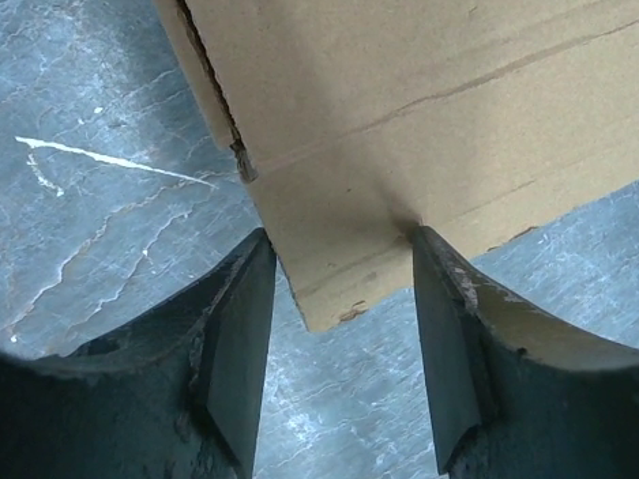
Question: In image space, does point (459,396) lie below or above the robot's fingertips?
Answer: below

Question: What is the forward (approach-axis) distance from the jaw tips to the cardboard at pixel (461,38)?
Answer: ~2.3 centimeters

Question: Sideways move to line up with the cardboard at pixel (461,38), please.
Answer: right: 3.0 centimeters

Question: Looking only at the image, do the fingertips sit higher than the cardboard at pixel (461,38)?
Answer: no

